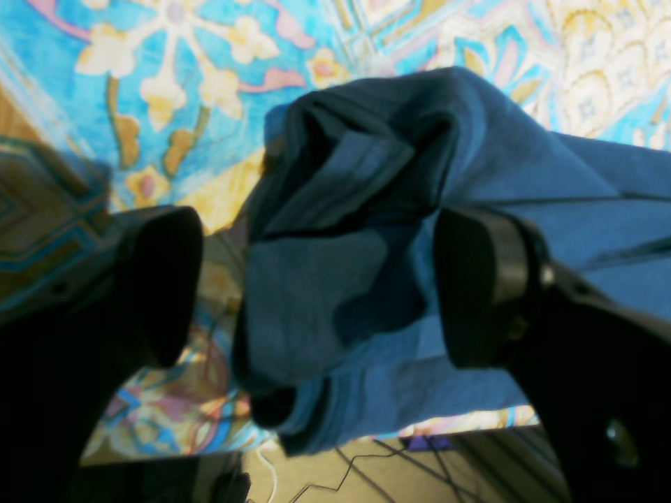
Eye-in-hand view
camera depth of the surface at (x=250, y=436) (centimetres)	15.5
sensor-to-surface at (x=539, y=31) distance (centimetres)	16.2
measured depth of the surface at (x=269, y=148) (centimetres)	13.0
